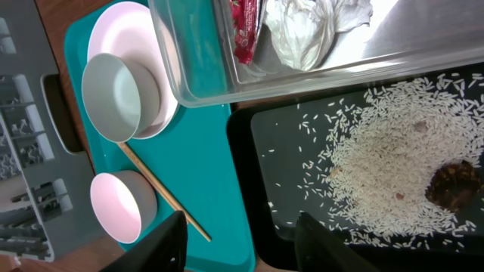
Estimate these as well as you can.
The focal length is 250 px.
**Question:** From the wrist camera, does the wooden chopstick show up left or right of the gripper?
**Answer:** left

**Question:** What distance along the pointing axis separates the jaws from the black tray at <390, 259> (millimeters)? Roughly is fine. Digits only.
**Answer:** 102

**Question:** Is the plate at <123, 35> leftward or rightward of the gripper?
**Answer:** left

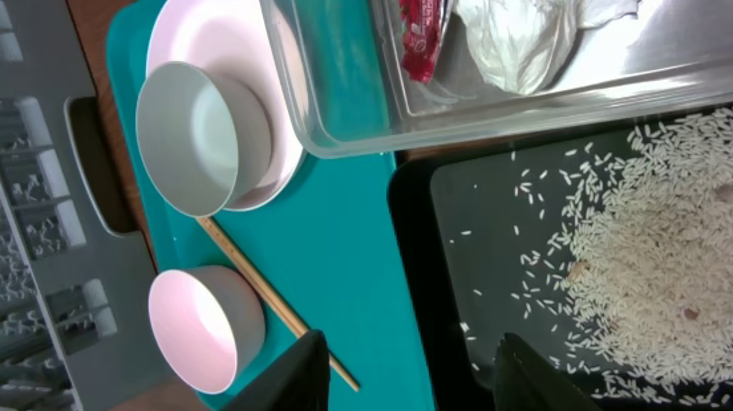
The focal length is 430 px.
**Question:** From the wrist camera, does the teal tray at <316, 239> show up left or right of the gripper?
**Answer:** left

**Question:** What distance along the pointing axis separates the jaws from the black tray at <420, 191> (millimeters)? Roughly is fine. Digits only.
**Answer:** 196

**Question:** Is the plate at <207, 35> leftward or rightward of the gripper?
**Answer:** left

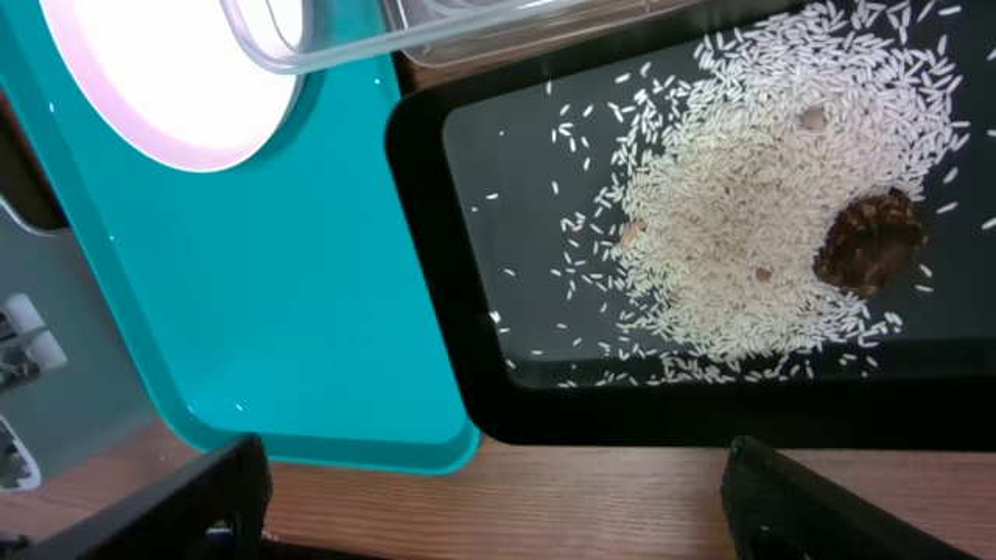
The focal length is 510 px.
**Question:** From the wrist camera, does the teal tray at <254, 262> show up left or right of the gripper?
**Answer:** left

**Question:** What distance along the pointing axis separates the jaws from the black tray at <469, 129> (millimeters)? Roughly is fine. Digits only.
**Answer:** 194

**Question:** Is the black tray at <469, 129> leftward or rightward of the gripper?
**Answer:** left

